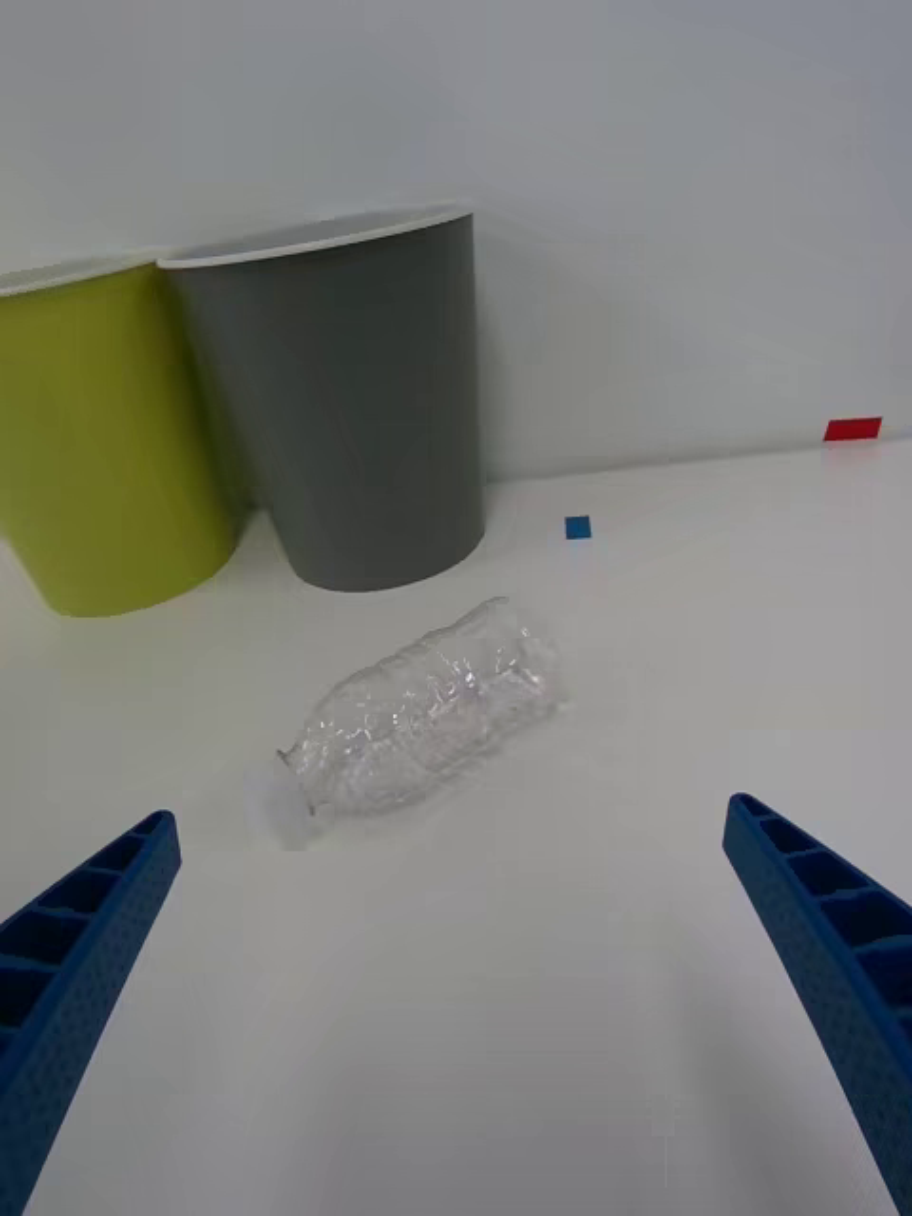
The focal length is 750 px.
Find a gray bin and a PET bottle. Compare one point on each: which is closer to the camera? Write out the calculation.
Gray bin: pixel (361, 418), depth ≈ 46.0 cm
PET bottle: pixel (428, 713), depth ≈ 36.9 cm
Depths: 36.9 < 46.0
Answer: PET bottle
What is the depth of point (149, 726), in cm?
43.7
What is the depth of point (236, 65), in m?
0.518
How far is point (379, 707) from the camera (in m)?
0.348
